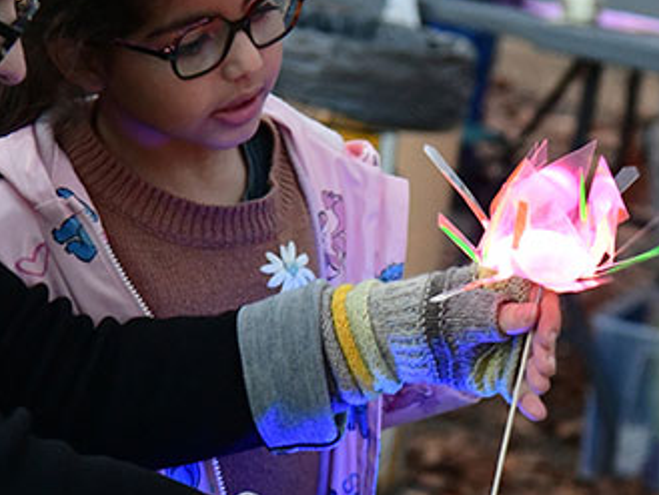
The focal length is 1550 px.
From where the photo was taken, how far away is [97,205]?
6.07 feet

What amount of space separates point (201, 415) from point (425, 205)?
1.92 meters

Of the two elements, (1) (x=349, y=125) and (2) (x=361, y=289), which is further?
(1) (x=349, y=125)

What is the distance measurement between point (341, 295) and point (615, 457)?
2783 mm

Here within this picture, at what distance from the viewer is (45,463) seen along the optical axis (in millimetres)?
1142

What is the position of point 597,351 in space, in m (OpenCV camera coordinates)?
(0.72, 0.28, 4.13)

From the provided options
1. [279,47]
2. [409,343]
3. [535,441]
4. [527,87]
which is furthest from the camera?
[527,87]

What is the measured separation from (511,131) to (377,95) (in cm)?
470

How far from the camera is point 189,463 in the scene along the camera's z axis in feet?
5.35

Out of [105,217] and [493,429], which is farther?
[493,429]

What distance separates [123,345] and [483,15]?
2718 mm

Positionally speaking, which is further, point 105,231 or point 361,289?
point 105,231

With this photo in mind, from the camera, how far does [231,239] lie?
1901 mm

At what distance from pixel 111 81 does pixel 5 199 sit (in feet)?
0.66

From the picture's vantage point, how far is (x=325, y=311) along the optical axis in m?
1.55

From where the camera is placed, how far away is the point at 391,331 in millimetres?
1521

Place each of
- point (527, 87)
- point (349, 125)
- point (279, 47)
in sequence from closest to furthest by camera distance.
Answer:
point (279, 47) → point (349, 125) → point (527, 87)

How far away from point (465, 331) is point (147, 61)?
1.72ft

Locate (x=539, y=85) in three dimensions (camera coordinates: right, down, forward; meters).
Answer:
(1.23, -0.95, 9.07)

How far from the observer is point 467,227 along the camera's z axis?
5.13 metres

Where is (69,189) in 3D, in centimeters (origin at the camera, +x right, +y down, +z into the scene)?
(-30, -7, 179)

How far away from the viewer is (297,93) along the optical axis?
3.16m

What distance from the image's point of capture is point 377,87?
3.13 m
